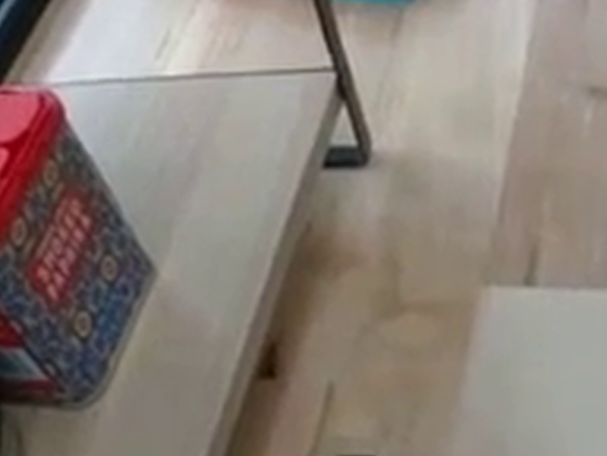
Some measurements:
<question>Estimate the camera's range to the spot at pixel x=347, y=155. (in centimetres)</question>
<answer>The depth is 43.4 cm.</answer>
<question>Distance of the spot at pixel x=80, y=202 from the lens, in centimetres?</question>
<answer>Close to 31.5 cm.</answer>
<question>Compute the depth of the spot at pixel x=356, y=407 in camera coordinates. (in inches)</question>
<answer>I'd say 13.8 in.</answer>
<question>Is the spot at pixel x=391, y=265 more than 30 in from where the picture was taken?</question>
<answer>no</answer>
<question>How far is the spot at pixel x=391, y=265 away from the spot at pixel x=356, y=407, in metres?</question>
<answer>roughly 0.063 m</answer>
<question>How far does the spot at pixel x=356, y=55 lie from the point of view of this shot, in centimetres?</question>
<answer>47.9 cm from the camera.</answer>
